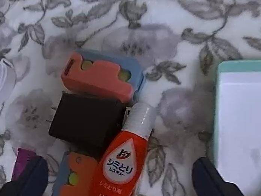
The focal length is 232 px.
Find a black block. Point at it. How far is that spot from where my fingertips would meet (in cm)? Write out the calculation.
Where the fingertips would meet: pixel (120, 160), depth ~ 12.9 cm
Black block: pixel (86, 126), depth ~ 16.8 cm
Ahead = object depth - fingertip depth = 16.8 - 12.9 = 3.9 cm
Right of the fingertips ~ -2.4 cm
Down from the fingertips ~ -1.4 cm
Distance = sqrt(ahead**2 + right**2 + down**2) = sqrt(3.9**2 + (-2.4)**2 + (-1.4)**2) = 4.8 cm
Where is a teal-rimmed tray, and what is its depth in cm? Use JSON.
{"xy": [215, 132], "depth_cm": 13.5}
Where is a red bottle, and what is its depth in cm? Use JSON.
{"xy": [123, 162], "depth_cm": 14.3}
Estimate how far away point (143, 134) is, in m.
0.15
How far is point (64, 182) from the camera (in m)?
0.17
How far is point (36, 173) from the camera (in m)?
0.09
